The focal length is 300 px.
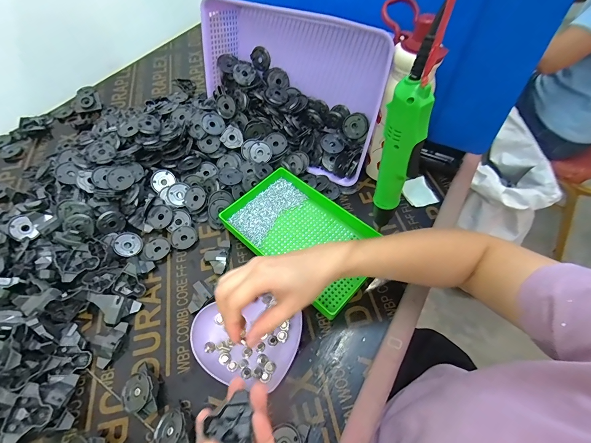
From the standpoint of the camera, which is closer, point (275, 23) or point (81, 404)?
point (81, 404)

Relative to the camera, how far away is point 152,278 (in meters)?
0.477

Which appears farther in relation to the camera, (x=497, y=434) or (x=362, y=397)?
(x=362, y=397)

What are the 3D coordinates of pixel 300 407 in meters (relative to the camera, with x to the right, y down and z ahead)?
(0.006, 0.229, 0.371)

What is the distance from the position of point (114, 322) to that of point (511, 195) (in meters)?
0.926

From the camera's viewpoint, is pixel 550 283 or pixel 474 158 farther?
pixel 474 158

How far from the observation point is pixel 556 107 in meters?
0.829

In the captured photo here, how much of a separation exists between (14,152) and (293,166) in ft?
1.933

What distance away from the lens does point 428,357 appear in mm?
523

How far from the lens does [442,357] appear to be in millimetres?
529

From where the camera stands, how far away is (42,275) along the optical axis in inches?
16.98

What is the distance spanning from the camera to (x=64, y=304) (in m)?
0.420

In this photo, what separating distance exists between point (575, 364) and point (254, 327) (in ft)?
0.875

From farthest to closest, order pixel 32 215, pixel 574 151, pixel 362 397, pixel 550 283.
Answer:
pixel 574 151
pixel 32 215
pixel 362 397
pixel 550 283

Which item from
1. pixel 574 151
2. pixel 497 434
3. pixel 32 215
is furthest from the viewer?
pixel 574 151

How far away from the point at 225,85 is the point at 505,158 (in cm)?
81.2

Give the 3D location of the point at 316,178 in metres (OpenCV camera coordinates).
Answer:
(0.039, -0.082, 0.570)

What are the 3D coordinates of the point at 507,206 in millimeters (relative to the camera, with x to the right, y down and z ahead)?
(589, -41, 839)

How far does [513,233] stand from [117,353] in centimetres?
101.9

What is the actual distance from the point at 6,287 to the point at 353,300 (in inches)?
19.28

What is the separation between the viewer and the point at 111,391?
15.20 inches

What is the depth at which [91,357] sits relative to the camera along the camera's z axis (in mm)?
406

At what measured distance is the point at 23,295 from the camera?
0.420 m
